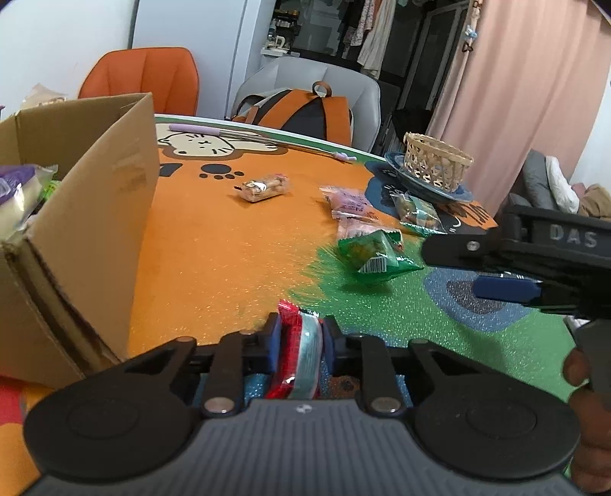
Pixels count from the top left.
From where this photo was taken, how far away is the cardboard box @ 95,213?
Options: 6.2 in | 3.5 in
3.5 in
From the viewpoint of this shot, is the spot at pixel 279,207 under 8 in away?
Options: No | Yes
No
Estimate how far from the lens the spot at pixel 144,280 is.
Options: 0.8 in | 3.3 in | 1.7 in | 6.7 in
6.7 in
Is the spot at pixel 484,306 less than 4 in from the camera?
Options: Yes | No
No
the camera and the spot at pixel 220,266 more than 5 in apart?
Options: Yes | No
Yes
